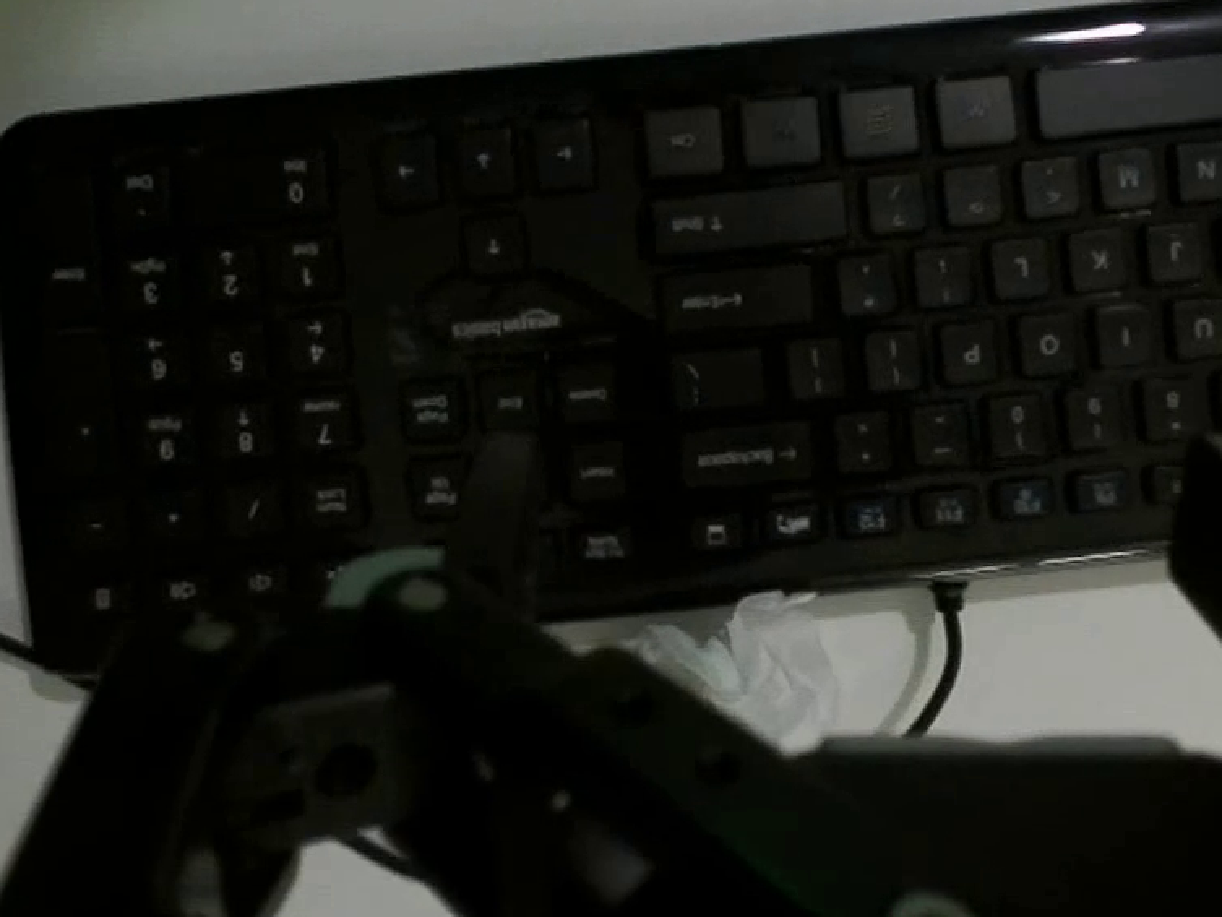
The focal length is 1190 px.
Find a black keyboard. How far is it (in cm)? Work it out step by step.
Position in the image: (865, 279)
Endpoints: (815, 38), (872, 584)
Apparent size = sqrt((872 - 815)^2 + (584 - 38)^2) = 549 px
Physical size ≈ 13.5 cm
Depth = focal length * physical size / apparent size = 1190 * 13.5 / 549 = 29.3 cm
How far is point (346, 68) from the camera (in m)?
0.30
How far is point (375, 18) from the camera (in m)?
0.30
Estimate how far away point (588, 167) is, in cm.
28.9
